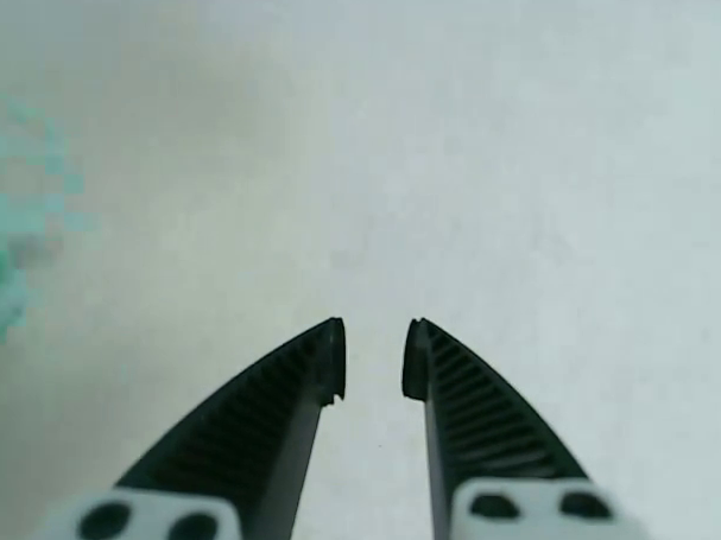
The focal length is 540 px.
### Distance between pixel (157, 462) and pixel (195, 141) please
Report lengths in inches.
My estimate is 6.2 in.

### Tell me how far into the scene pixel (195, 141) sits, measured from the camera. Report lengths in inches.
Roughly 8.5 in.

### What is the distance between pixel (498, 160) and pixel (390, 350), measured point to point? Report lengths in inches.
About 3.5 in apart.

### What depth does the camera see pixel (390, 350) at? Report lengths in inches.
It's 8.9 in away.

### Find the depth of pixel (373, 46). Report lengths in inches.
About 8.3 in.

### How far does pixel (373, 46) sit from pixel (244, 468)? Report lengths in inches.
Looks like 6.8 in.

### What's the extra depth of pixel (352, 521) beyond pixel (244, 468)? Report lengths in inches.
The gap is 5.9 in.

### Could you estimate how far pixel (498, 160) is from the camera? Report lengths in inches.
Somewhere near 8.5 in.

